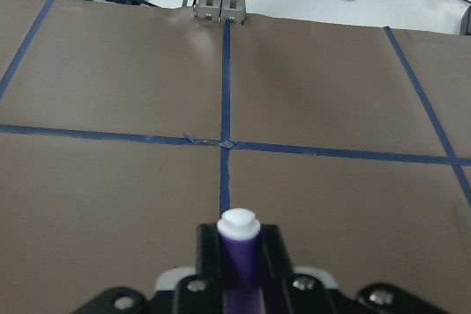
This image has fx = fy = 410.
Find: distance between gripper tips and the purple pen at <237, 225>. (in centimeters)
The distance separating the purple pen at <237, 225> from the fingertips is 2.6 cm.
